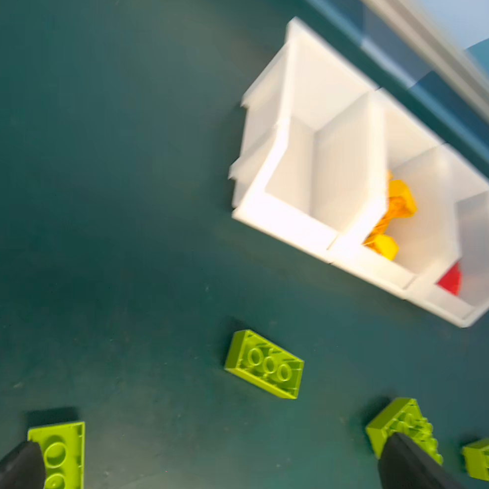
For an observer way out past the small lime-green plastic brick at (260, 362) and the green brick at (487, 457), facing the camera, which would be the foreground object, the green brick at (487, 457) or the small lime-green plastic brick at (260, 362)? The green brick
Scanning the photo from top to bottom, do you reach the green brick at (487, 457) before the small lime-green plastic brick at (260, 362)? No
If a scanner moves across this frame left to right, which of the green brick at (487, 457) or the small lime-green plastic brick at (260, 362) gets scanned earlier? The small lime-green plastic brick
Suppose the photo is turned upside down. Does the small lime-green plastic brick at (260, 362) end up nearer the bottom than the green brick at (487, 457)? Yes
